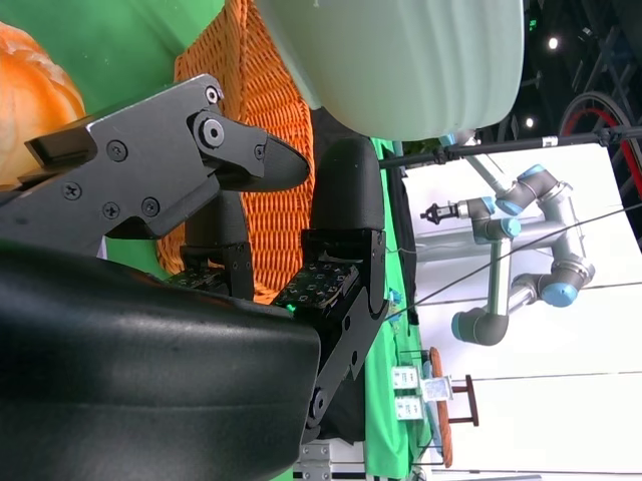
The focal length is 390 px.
Depth to the point at 505,355, please. Report lengths in inches. 76.0 inches
Estimate how far from the lens the point at 485,447 is. Report lengths in inches. 71.5 inches
Please identify which of the point at 606,330 and the point at 205,230 is nearest the camera. the point at 205,230
How far does the point at 152,263 lie from the point of view of this shot? Report lengths in inches. 11.6 inches
Is the point at 383,327 more distant from the camera than 48 inches? nope
Kindly provide the distance between the point at 505,355 and the point at 152,263. Report lengths in inches. 79.1 inches
Along the viewing direction, how far away is the point at 213,160? Report lengths in inches. 3.8 inches
